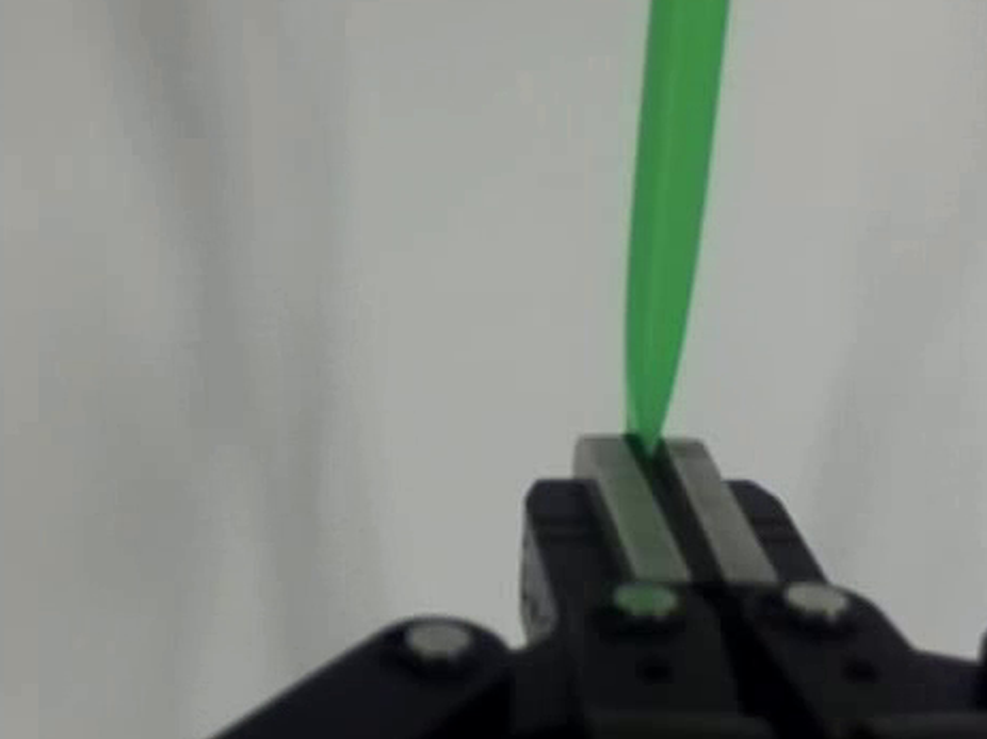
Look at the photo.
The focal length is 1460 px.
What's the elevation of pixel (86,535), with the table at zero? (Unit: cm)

0.0cm

